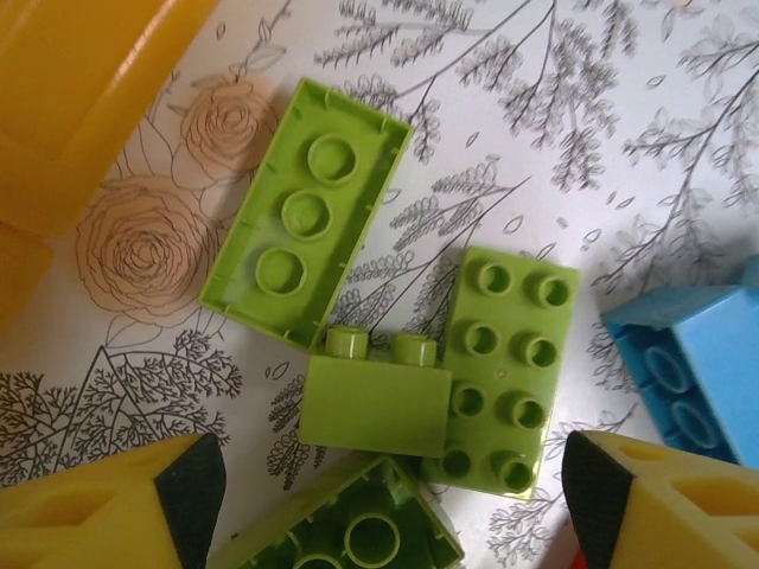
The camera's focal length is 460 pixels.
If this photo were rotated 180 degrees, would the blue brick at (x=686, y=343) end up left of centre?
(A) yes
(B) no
A
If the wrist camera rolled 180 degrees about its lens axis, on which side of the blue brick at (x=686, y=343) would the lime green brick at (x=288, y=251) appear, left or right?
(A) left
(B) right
B
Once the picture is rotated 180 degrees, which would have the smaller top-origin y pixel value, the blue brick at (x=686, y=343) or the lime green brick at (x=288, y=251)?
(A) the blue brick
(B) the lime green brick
A
